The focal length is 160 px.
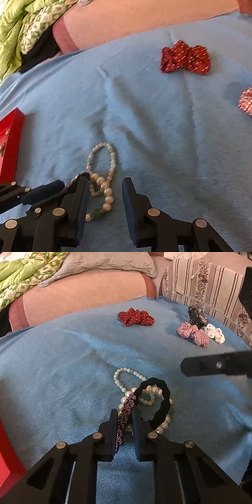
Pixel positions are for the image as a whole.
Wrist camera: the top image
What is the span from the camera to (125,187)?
4.17 inches

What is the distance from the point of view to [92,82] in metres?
0.33

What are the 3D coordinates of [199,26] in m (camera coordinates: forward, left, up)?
(0.347, -0.214, 0.280)

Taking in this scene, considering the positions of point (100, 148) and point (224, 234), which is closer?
point (224, 234)

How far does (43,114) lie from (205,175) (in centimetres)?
35.0

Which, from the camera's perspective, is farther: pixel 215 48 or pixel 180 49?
pixel 215 48

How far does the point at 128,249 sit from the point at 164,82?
0.786ft

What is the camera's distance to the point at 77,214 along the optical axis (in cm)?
7.2

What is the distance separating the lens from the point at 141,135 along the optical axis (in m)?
0.20

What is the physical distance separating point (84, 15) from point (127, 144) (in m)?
0.51

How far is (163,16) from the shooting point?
0.41m

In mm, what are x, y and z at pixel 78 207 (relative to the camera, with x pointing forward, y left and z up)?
(77, 26, -46)

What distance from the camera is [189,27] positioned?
1.173 ft

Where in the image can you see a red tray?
(4,148)

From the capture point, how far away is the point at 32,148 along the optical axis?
10.85 inches

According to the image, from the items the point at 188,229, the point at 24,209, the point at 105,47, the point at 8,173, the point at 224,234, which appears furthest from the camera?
the point at 105,47

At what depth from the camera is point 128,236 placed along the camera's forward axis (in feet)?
0.42

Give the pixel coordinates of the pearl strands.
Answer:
[113, 159]

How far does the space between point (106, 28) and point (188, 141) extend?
48.2cm
